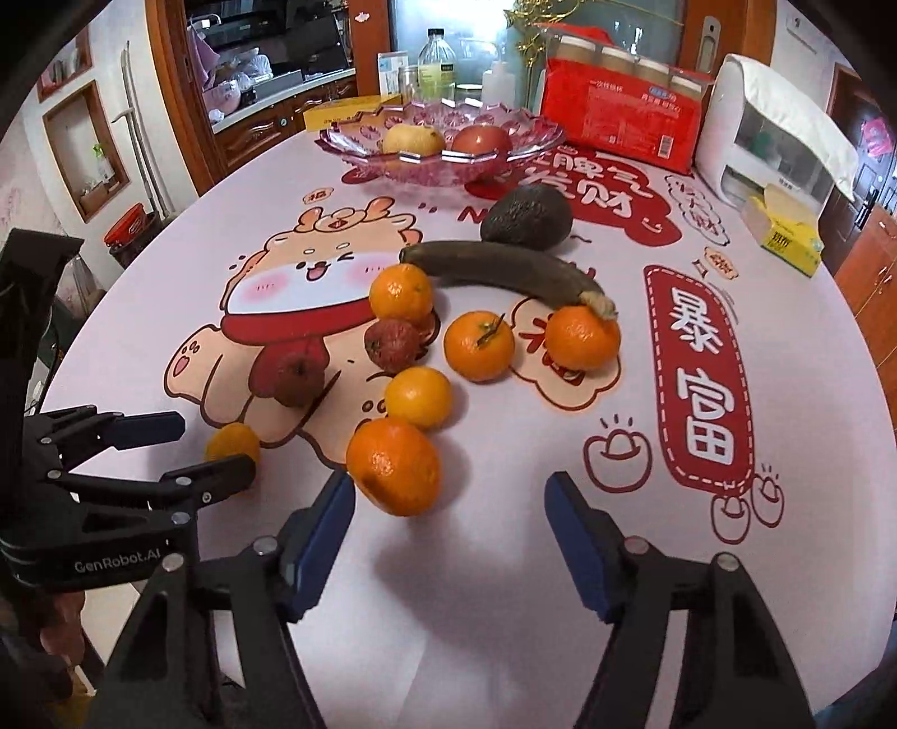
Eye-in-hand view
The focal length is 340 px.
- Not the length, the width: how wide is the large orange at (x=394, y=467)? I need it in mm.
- 46 millimetres
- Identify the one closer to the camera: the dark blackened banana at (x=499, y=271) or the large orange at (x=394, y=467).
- the large orange
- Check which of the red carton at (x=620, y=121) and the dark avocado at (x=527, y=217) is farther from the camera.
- the red carton
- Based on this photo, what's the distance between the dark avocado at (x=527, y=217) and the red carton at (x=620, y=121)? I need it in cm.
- 38.7 centimetres
